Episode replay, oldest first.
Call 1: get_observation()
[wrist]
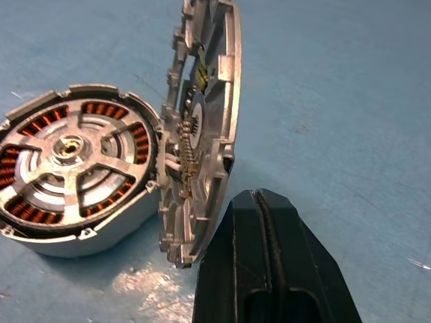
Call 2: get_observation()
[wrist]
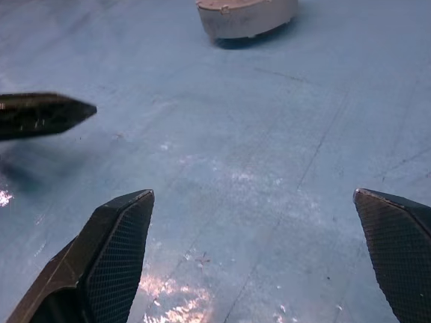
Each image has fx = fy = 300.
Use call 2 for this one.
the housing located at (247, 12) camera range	25.5cm
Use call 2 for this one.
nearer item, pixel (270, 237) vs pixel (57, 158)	Pixel (270, 237)
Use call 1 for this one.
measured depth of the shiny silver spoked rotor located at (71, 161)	15.3cm
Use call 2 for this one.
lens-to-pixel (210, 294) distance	13.2cm
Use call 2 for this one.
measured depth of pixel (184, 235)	15.5cm
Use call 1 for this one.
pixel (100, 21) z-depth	29.0cm
